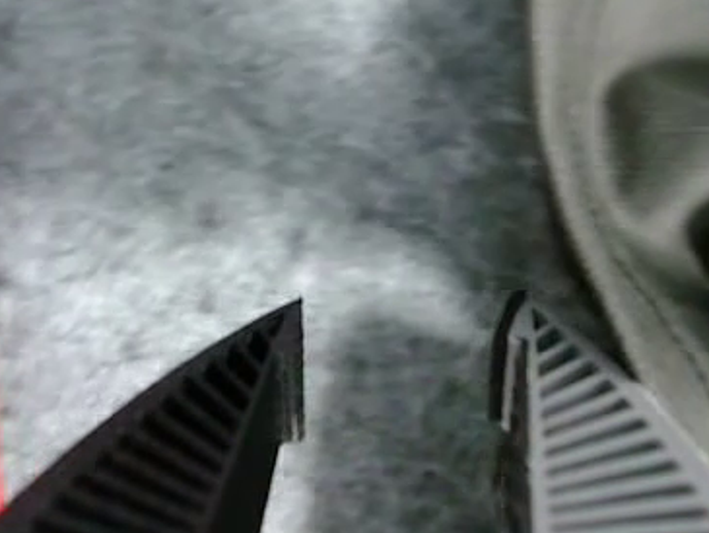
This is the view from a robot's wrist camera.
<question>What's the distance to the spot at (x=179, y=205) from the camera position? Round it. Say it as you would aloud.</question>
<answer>fourteen centimetres</answer>
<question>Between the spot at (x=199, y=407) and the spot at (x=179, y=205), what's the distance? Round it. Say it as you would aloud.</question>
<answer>four centimetres</answer>
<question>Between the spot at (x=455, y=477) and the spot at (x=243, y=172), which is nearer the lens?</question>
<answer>the spot at (x=243, y=172)</answer>
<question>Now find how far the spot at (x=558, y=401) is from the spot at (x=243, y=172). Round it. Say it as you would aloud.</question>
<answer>six centimetres</answer>
